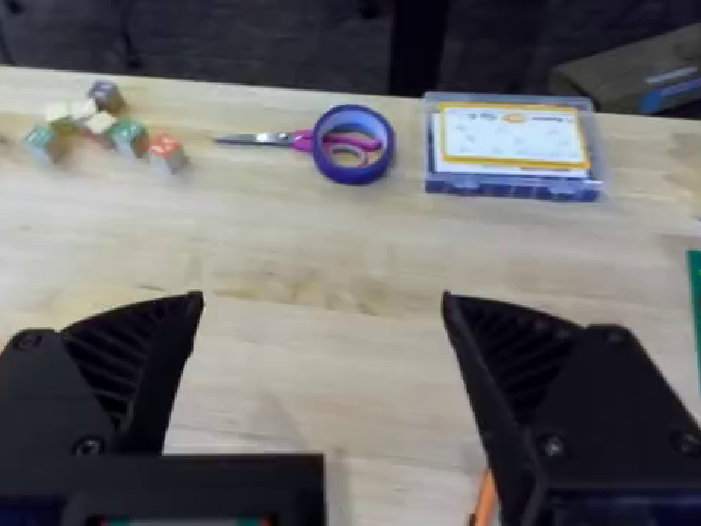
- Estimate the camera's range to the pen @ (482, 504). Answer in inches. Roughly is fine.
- 17 inches
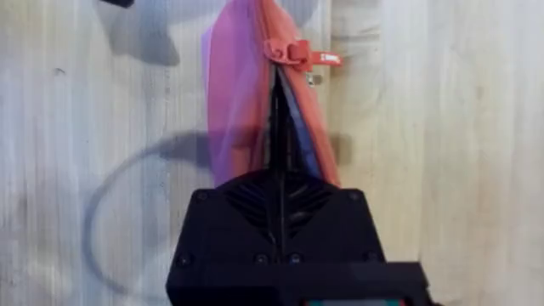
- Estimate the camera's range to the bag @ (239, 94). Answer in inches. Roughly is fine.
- 8 inches
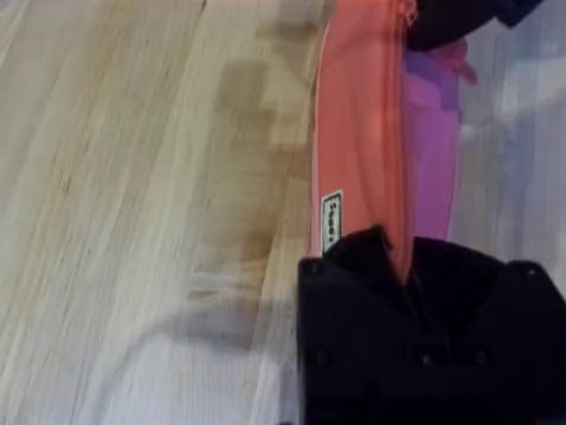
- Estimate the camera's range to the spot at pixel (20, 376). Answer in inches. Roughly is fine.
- 10 inches
